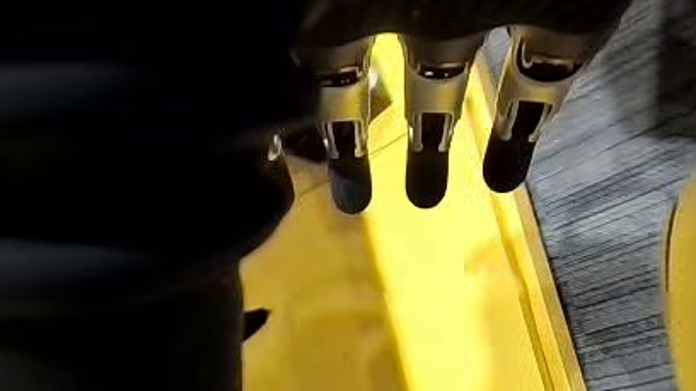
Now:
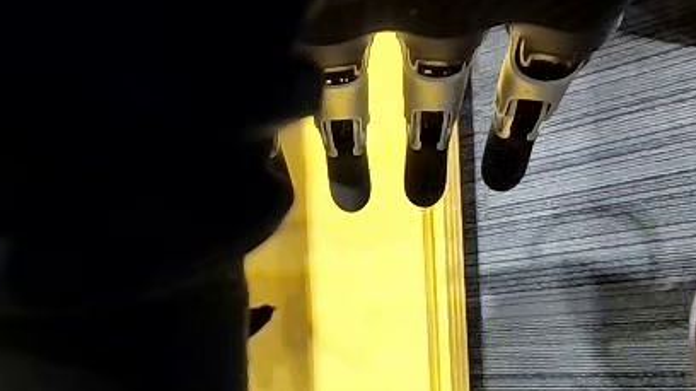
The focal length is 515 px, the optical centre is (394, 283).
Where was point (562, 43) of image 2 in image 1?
on the gripper
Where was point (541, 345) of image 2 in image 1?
out of view
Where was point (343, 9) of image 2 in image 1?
on the gripper
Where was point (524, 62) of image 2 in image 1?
on the gripper
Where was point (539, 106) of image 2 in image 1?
on the gripper
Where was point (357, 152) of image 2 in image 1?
on the gripper
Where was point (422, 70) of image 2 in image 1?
on the gripper
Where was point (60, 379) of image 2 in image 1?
on the gripper
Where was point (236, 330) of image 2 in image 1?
on the gripper
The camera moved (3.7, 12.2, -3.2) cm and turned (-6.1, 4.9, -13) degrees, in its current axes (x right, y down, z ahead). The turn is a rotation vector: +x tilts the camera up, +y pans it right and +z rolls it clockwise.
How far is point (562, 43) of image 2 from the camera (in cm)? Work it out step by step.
Match in image 1: it moves with the camera, so can't triangulate
Estimated depth ≈ 9.5 cm
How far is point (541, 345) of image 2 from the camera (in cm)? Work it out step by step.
Match in image 1: out of view, so can't triangulate
Estimated depth ≈ 57.7 cm
